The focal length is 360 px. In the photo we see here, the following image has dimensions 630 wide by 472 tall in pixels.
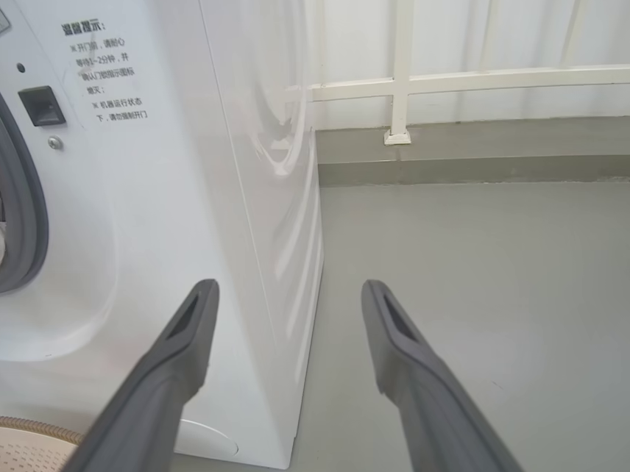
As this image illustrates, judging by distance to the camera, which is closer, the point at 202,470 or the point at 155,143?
the point at 155,143

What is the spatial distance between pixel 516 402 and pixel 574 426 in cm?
7.4

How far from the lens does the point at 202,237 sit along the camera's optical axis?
0.230 metres

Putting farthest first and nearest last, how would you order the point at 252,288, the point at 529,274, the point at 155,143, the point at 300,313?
the point at 529,274
the point at 300,313
the point at 252,288
the point at 155,143

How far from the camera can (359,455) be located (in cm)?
48.6

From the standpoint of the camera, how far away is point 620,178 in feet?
3.411

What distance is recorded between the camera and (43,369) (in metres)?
0.362

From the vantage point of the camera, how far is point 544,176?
1.063 meters

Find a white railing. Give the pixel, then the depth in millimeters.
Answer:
[470,77], 1085 millimeters

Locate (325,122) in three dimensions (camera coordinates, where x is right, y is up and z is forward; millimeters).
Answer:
(32, 394, 1295)

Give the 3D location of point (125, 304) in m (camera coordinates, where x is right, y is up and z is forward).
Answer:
(-0.156, -0.056, 0.279)

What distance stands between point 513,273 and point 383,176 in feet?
1.539

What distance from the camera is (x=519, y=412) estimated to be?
1.733 ft

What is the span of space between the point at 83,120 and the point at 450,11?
1135mm

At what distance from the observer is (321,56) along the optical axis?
113.3 centimetres

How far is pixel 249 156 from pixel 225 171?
0.176 ft

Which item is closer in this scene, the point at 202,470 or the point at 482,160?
the point at 202,470

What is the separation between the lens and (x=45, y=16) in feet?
0.541
